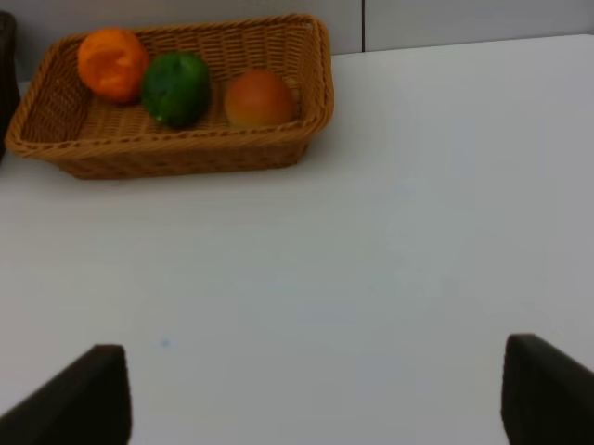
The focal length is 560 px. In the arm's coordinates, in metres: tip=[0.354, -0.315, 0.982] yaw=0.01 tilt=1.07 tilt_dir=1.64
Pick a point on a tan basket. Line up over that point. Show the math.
Tan basket: pixel (168, 152)
Where the gripper would land: below the image
Error right in the image ~ -0.136 m
Error up in the image ~ 0.302 m
Image right, in the arm's axes = (cos(yaw), sin(yaw)) = (cos(0.01), sin(0.01)) = (1.000, 0.010)
Image up, in the arm's axes = (-sin(yaw), cos(yaw)) = (-0.010, 1.000)
Move = error right * image right + error up * image up = -0.136 * (1.000, 0.010) + 0.302 * (-0.010, 1.000) = (-0.139, 0.301) m
New position = tip + move = (0.354, -0.315) + (-0.139, 0.301) = (0.215, -0.014) m
Length of the move = sqrt((-0.139)**2 + 0.301**2) = 0.332 m
Lined up already (within 0.02 m)? 0.332 >= 0.02, so no
